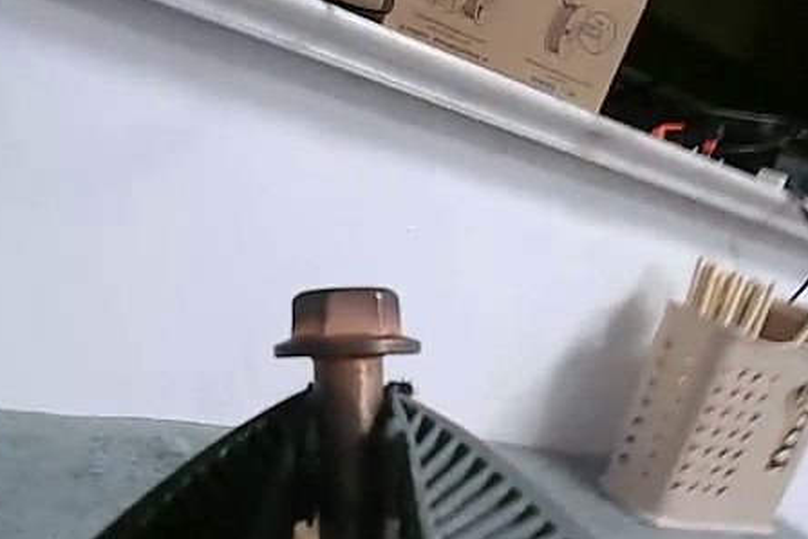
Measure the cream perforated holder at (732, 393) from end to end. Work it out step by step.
Actual size ~ 18.1 cm
Edge pixels: (672, 527), (773, 302)
Size in pixels = sqrt((773 - 672)**2 + (527 - 302)**2) = 247 px
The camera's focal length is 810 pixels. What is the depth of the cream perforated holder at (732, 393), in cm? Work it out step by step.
Depth = focal length * actual size / size in pixels = 810 * 18.1 / 247 = 59.4 cm
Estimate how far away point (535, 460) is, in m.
0.646
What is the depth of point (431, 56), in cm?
49.0
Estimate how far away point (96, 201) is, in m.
0.463
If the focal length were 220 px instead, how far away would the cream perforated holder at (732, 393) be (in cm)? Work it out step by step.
Depth = focal length * actual size / size in pixels = 220 * 18.1 / 247 = 16.1 cm
